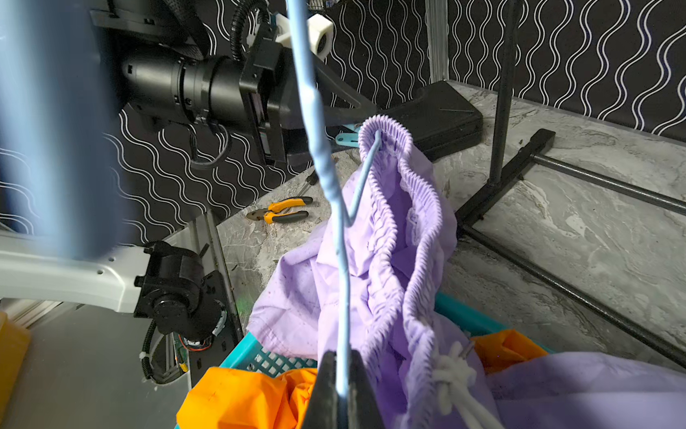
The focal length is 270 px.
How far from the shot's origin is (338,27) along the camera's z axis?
2.046ft

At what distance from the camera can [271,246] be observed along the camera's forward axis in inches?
21.37

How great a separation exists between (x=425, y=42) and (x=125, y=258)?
81.6 cm

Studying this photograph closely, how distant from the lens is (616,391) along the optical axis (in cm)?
17.1

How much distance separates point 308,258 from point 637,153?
1.810ft

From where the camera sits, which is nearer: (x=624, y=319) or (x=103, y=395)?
(x=624, y=319)

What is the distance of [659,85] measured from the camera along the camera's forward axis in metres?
0.439

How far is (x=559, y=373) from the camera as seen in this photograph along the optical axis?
0.643ft

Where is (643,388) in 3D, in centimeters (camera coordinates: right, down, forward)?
(18.6, 10.0, 16.8)

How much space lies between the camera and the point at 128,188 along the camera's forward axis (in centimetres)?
57.7

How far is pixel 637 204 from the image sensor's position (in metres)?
0.386

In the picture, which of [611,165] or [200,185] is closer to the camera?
[611,165]

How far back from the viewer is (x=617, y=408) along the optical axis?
16.3 cm

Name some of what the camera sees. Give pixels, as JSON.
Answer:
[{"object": "hanger", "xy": [342, 269]}]

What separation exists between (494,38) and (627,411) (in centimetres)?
70.9

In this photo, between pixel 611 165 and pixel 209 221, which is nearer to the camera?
pixel 611 165

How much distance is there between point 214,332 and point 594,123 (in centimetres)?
75.8

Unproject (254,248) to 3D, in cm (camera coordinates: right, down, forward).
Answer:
(-17.8, 6.3, 55.3)
